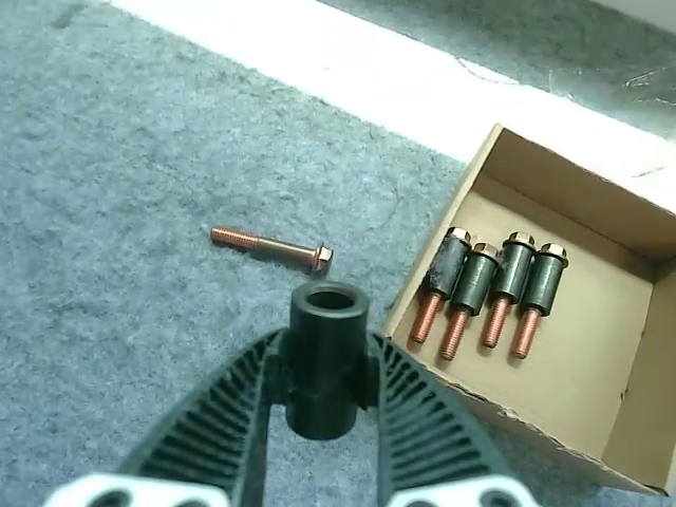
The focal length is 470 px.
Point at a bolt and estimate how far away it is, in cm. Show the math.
Location: (271, 246)
Edge pixels: (210, 232), (331, 262)
Size in the image = √((331 - 210)² + (262 - 232)²) = 125 px
Real size ≈ 7.6 cm
Distance = focal length · real size / size in the image = 470 · 7.6 / 125 = 28.6 cm
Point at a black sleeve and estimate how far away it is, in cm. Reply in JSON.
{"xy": [325, 354], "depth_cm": 11.0}
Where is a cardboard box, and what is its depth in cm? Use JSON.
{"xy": [592, 190], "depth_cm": 29.3}
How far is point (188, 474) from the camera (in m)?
0.07
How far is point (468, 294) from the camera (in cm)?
27.7
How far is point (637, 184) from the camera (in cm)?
34.2
